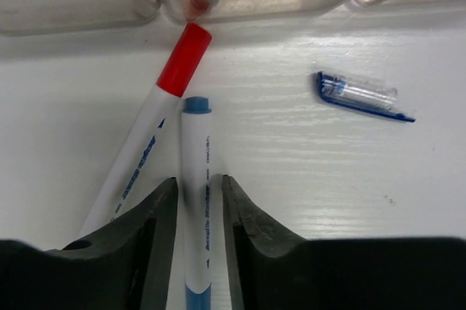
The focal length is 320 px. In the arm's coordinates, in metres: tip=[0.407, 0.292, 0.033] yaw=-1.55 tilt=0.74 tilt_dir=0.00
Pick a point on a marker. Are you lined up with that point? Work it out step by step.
Marker: at (162, 101)
Going straight down, the gripper lands at: (199, 184)
Offset right in the image ≈ -0.016 m
Offset up in the image ≈ 0.039 m
Image right, in the arm's axes = (cos(yaw), sin(yaw)) = (cos(-1.55), sin(-1.55)) = (0.021, -1.000)
Image up, in the arm's axes = (-sin(yaw), cos(yaw)) = (1.000, 0.021)
Move = offset right * image right + offset up * image up = -0.016 * (0.021, -1.000) + 0.039 * (1.000, 0.021) = (0.039, 0.017) m
New position = tip + move = (0.407, 0.292) + (0.039, 0.017) = (0.446, 0.309) m
Length of the move = sqrt(0.039^2 + 0.017^2) = 0.043 m
Lined up (within 0.02 m)? 0.043 >= 0.02, so no
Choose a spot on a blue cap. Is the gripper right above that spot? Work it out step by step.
Blue cap: at (196, 105)
Going straight down, the gripper lands at: (199, 184)
Offset right in the image ≈ -0.001 m
Offset up in the image ≈ 0.037 m
Image right, in the arm's axes = (cos(yaw), sin(yaw)) = (cos(-1.55), sin(-1.55)) = (0.021, -1.000)
Image up, in the arm's axes = (-sin(yaw), cos(yaw)) = (1.000, 0.021)
Move = offset right * image right + offset up * image up = -0.001 * (0.021, -1.000) + 0.037 * (1.000, 0.021) = (0.037, 0.002) m
New position = tip + move = (0.407, 0.292) + (0.037, 0.002) = (0.444, 0.294) m
Length of the move = sqrt(0.037^2 + 0.002^2) = 0.037 m
Lined up (within 0.02 m)? 0.037 >= 0.02, so no
